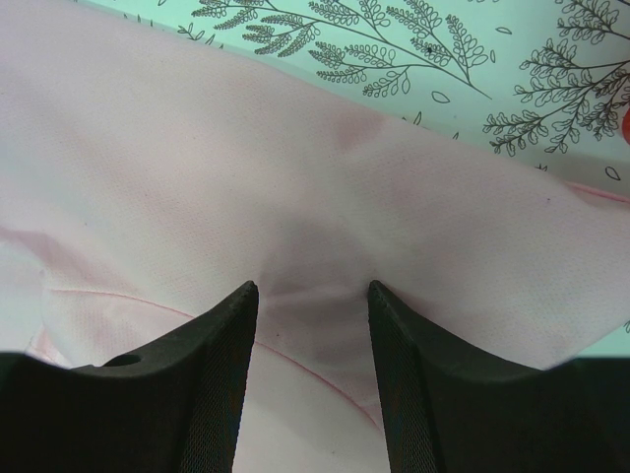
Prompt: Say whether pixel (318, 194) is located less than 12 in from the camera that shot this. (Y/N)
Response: Y

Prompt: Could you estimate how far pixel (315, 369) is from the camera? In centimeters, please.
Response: Relative to the camera, pixel (315, 369) sits at a depth of 16.5 cm.

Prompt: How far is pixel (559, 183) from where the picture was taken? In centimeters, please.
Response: Pixel (559, 183) sits 12.5 cm from the camera.

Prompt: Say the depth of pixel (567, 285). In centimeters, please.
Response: Measured from the camera, pixel (567, 285) is 12.6 cm away.

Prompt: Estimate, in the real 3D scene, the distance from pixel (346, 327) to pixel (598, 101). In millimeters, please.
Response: Pixel (346, 327) and pixel (598, 101) are 116 mm apart.

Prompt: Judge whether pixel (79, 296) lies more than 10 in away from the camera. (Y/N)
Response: N

